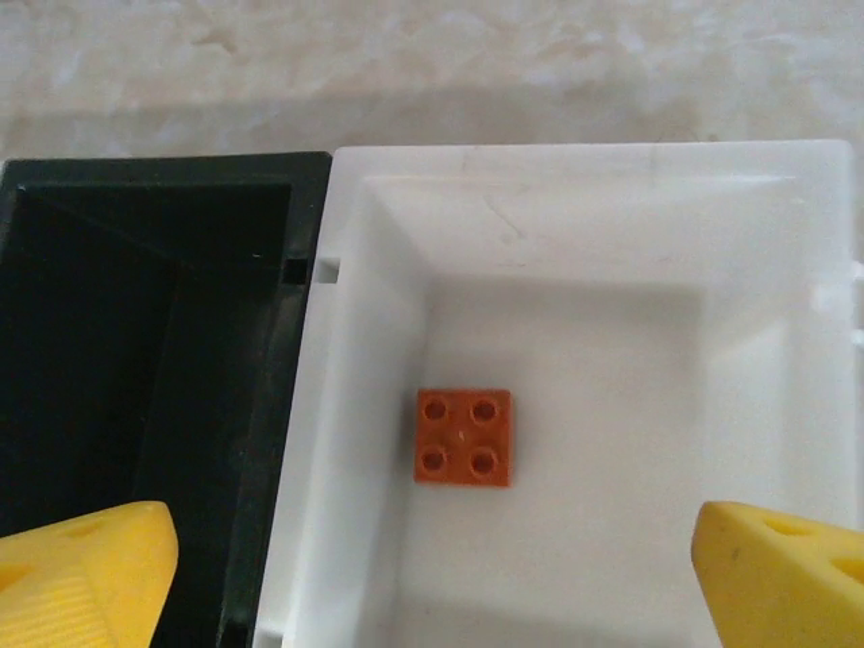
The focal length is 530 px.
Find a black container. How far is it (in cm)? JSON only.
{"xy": [154, 276], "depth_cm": 22.6}
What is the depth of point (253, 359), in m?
0.223
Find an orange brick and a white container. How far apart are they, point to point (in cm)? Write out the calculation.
Orange brick: at (463, 448), depth ≈ 17.3 cm
White container: at (652, 290), depth ≈ 18.6 cm
Offset in the image plane ≈ 8.5 cm
Depth offset = 18.6 - 17.3 = 1.3 cm
Total distance = √(offset in the image plane² + depth offset²) = √(8.5² + 1.3²) = 8.6 cm
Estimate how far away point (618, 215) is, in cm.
13.7
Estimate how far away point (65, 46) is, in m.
0.299
